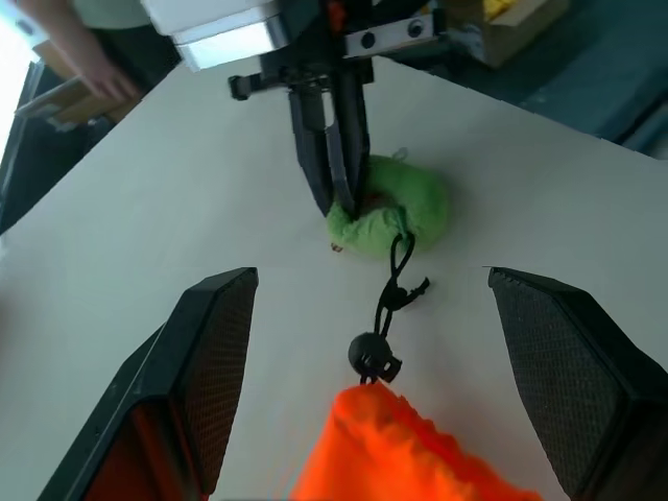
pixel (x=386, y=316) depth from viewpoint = 18 cm.
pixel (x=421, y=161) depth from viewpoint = 22 cm.
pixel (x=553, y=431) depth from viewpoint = 7 cm.
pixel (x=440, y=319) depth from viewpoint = 17 cm.
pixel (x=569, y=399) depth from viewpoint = 7 cm.
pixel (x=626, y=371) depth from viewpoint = 6 cm.
